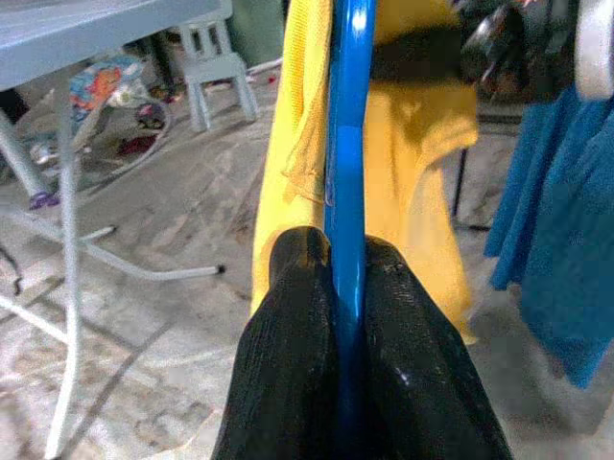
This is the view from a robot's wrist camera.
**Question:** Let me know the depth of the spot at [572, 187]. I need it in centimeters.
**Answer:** The depth is 64.1 centimeters.

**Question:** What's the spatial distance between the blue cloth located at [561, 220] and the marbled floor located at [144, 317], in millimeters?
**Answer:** I'd say 964 millimeters.

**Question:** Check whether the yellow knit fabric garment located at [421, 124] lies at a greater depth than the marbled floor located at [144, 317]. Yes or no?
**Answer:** no

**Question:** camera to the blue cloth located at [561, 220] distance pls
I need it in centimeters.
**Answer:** Estimated at 67.6 centimeters.

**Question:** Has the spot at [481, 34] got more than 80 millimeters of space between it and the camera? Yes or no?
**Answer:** yes

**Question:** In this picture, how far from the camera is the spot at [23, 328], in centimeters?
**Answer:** It's 101.2 centimeters away.

